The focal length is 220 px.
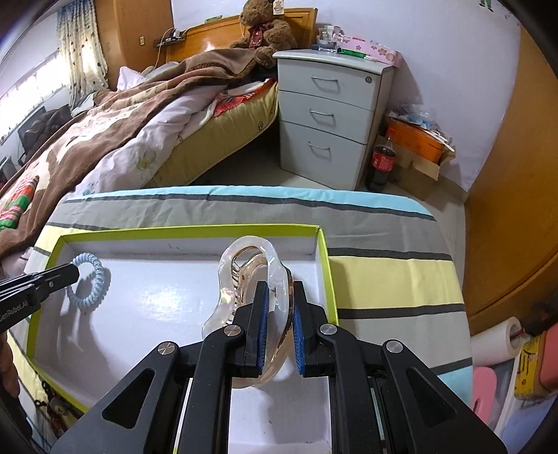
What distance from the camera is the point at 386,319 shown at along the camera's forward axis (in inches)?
5.31

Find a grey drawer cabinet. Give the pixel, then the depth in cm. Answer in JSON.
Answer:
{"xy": [331, 115], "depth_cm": 68.5}

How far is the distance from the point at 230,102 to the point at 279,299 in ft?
2.575

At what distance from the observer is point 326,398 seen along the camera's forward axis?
105 mm

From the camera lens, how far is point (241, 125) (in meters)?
0.707

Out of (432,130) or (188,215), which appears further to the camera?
(432,130)

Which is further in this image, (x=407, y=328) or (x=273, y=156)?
(x=273, y=156)

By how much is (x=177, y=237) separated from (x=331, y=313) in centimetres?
12.2

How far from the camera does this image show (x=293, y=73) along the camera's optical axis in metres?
0.624

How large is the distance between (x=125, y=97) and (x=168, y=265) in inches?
51.55

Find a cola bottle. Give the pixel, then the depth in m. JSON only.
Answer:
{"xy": [382, 164], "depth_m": 0.788}

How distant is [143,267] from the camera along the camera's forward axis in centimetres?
16.1

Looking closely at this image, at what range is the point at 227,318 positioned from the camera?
0.104m

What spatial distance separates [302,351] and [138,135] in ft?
1.996

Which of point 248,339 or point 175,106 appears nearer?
point 248,339

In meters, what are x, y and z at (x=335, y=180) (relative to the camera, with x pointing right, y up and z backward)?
(0.255, 0.239, -0.899)

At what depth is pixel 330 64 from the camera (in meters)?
0.534

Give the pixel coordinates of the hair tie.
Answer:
[91,286]

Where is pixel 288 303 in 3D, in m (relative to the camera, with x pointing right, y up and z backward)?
(0.005, -0.033, -0.099)

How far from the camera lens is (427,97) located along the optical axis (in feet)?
2.279
